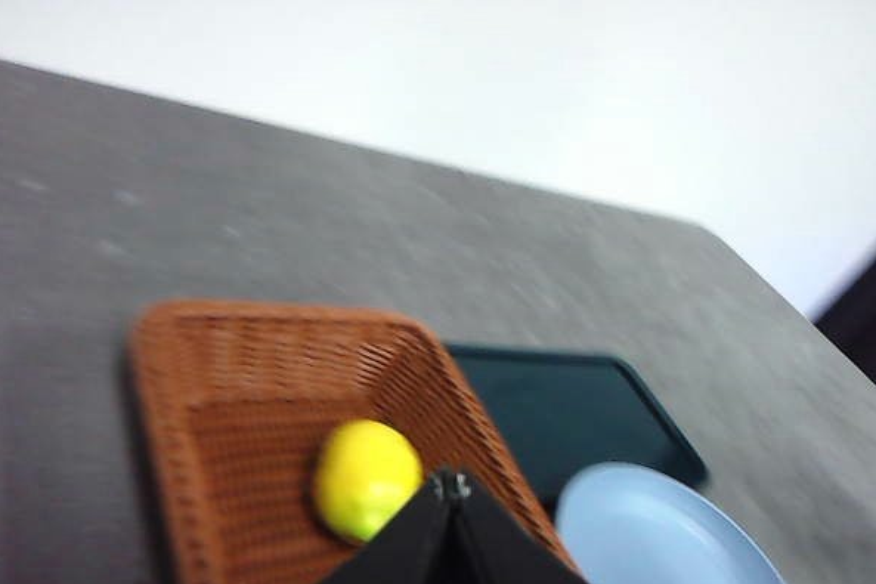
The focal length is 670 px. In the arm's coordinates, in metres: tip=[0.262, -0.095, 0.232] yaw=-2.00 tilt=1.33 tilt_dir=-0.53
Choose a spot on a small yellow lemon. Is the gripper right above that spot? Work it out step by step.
Small yellow lemon: pixel (364, 476)
Spot straight below the gripper: below the picture
Error right in the picture ~ 0.021 m
Error up in the picture ~ 0.155 m
Picture right, in the arm's axes = (cos(yaw), sin(yaw)) = (cos(-2.00), sin(-2.00)) = (-0.416, -0.909)
Picture up, in the arm's axes = (-sin(yaw), cos(yaw)) = (0.909, -0.416)
Move = error right * picture right + error up * picture up = 0.021 * (-0.416, -0.909) + 0.155 * (0.909, -0.416) = (0.132, -0.084) m
Goal = tip + move = (0.262, -0.095) + (0.132, -0.084) = (0.394, -0.179) m
Length of the move = sqrt(0.132**2 + (-0.084)**2) = 0.156 m
Lined up (within 0.02 m)? 0.156 >= 0.02, so no
